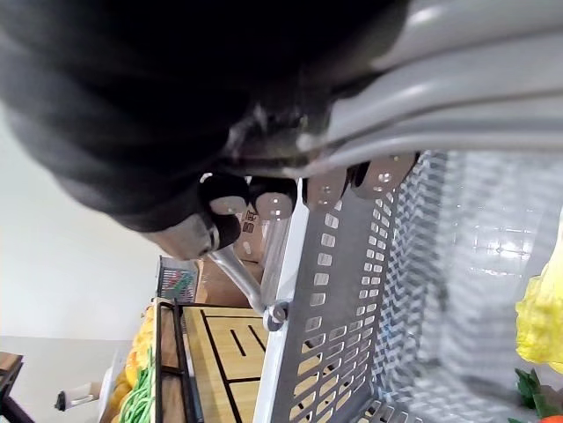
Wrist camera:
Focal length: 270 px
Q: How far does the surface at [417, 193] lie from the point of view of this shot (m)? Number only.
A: 0.289
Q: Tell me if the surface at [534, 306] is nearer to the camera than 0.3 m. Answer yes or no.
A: yes
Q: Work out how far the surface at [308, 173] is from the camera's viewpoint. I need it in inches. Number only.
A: 3.1
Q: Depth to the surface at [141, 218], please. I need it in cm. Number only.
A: 7.0
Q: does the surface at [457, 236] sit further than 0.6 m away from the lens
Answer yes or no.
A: no
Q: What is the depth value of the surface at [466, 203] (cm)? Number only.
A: 26.5
